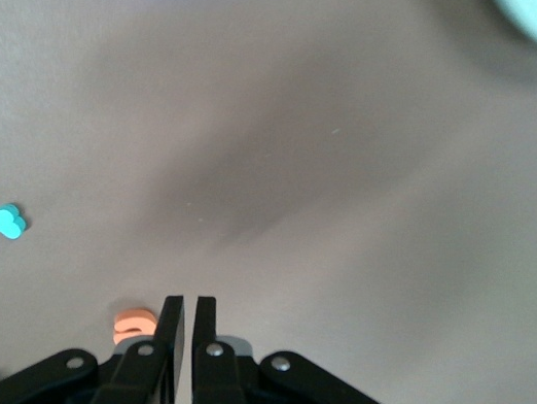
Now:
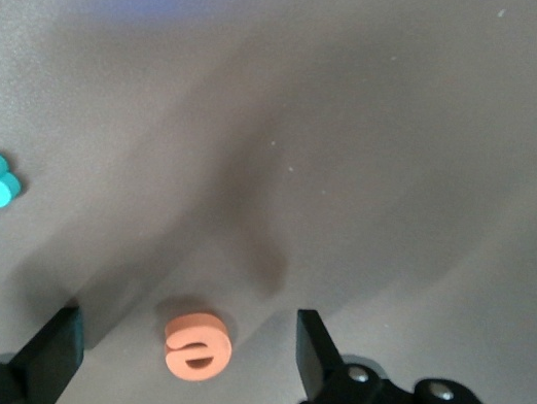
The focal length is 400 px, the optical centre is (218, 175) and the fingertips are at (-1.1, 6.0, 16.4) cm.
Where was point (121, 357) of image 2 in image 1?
[84, 336]
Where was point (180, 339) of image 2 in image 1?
[124, 325]
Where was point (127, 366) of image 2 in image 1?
[87, 343]
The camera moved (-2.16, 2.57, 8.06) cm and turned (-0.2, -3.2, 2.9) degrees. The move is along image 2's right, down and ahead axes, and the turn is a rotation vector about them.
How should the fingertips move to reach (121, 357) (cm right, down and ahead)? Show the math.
Same point in image 1: (84, 336)
Lens distortion: small
Without the rotation = (84, 336) rotated by (0.2, 3.2, -2.9) degrees = (117, 338)
Shift in y = 338 - 357 = -19 px
Pixels from centre = 338 - 175 = 163 px
Depth = (focal length × move down - pixels from centre × move ahead) / shift = (400 × 2.57 - 163 × 8.06) / (-19) = (1028 - 1313.78) / (-19) = -285.78 / (-19) = 15.0 cm
Right of the camera = (x - centre x) × depth / focal length = (121 - 218) × 15.0 / 400 = -3.6 cm
Down from the camera = (y - centre y) × depth / focal length = (357 - 175) × 15.0 / 400 = 6.8 cm
From the fingertips = (right, down, depth) - fingertips = (-3.6, 6.8, 15.0) - (-1.1, 6.0, 16.4) = (-2.5, 0.8, -1.4) cm
Would the fingertips close on that exact spot? maybe
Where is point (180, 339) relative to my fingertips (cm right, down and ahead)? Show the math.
Same point in image 1: (124, 325)
Lens distortion: small
Without the rotation = (124, 325) rotated by (0.2, 3.2, -2.9) degrees = (155, 326)
Shift in x = 155 - 180 = -25 px
Pixels from centre = 155 - 218 = -63 px
Depth = (focal length × move right - pixels from centre × move ahead) / shift = (400 × (-2.16) - (-63) × 8.06) / (-25) = (-864 - (-507.78)) / (-25) = -356.22 / (-25) = 14.2 cm
Right of the camera = (x - centre x) × depth / focal length = (180 - 218) × 14.2 / 400 = -1.3 cm
Down from the camera = (y - centre y) × depth / focal length = (339 - 175) × 14.2 / 400 = 5.8 cm
From the fingertips = (right, down, depth) - fingertips = (-1.3, 5.8, 14.2) - (-1.1, 6.0, 16.4) = (-0.2, -0.2, -2.2) cm
Would the fingertips close on that exact spot? yes
